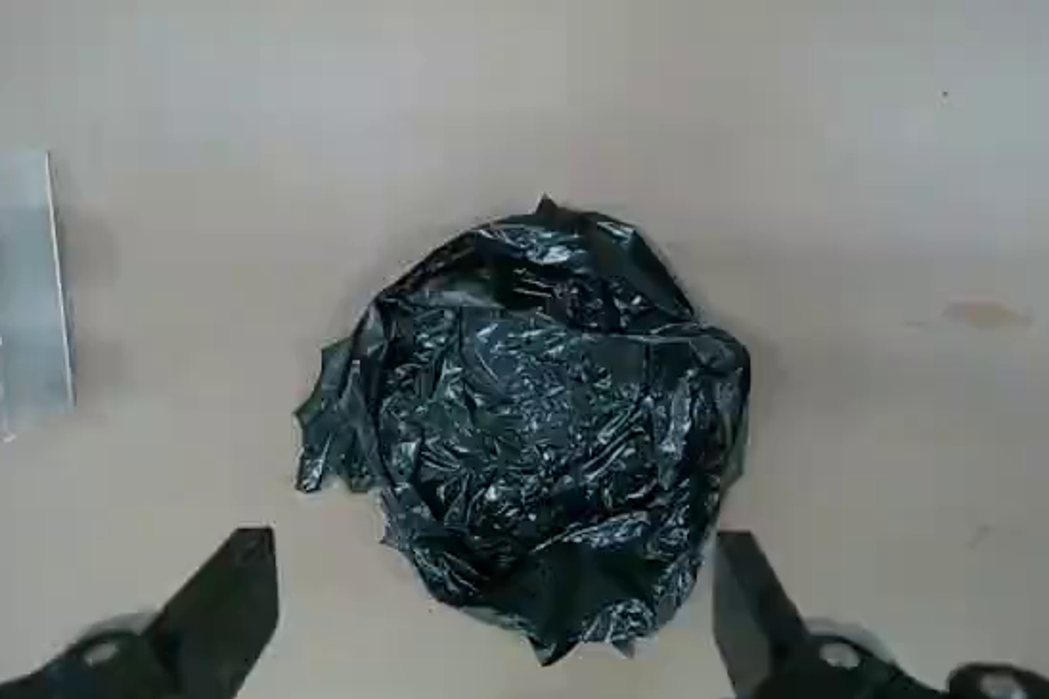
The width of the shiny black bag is 34 centimetres.
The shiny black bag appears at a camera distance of 65 centimetres.
